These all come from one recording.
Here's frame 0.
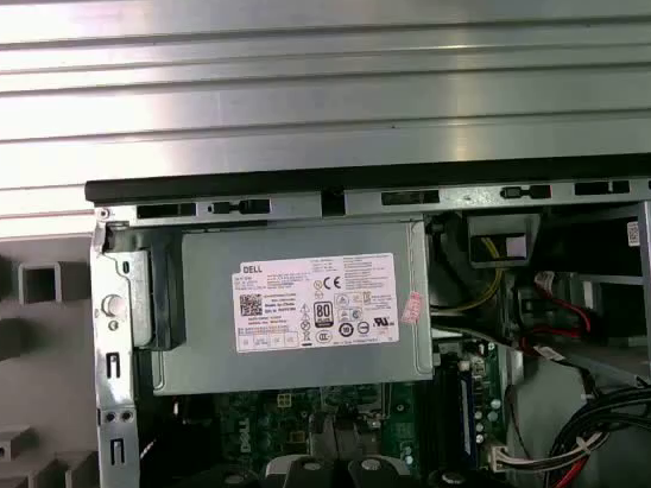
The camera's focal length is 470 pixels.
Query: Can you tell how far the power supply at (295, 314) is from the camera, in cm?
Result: 22.3 centimetres
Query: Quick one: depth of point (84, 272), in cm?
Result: 36.0 centimetres
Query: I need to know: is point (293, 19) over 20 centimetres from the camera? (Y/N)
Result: Y
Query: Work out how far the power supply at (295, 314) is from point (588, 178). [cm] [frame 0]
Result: 15.2 centimetres
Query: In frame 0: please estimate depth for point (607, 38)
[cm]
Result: 40.4 centimetres
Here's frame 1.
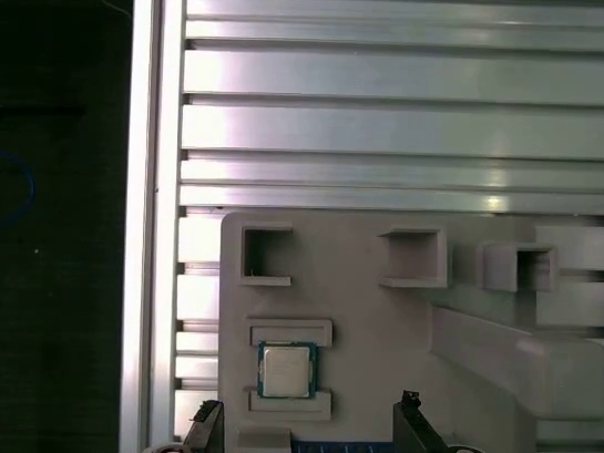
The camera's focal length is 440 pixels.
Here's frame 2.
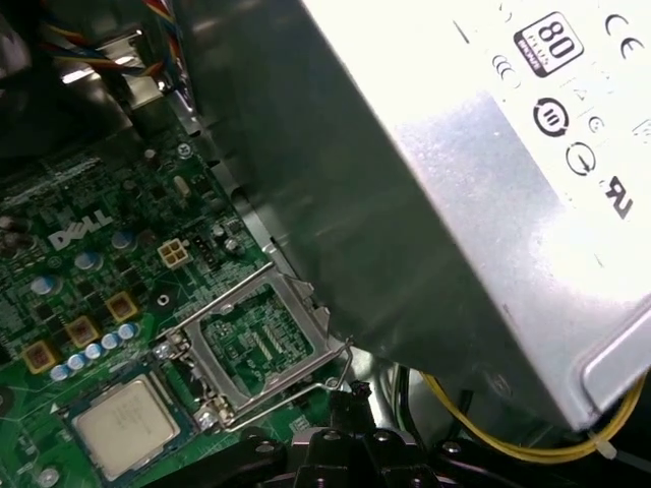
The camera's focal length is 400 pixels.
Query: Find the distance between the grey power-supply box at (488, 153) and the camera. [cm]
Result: 6.1 centimetres
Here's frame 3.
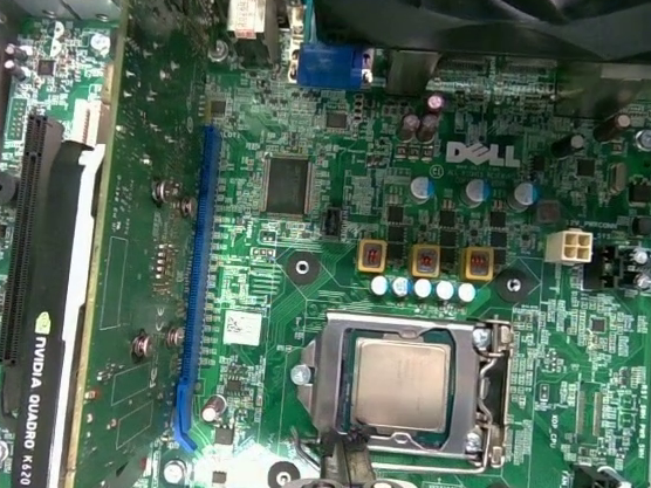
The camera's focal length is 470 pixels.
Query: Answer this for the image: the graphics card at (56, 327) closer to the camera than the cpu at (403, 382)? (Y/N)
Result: Y
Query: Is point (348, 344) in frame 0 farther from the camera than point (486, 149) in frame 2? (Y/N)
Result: Y
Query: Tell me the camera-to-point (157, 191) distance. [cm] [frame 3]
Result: 12.0 centimetres
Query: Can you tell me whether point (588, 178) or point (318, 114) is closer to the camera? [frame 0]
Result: point (588, 178)
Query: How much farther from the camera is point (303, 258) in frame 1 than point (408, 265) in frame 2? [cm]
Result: 22.4 centimetres
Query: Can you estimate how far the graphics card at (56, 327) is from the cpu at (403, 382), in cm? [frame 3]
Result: 10.8 centimetres
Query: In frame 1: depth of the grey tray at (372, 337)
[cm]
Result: 29.9 centimetres
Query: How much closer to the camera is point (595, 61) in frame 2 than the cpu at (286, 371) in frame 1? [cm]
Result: 21.3 centimetres
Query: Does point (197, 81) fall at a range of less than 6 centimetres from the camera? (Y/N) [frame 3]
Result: N
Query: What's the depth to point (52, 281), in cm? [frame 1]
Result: 112.4 centimetres
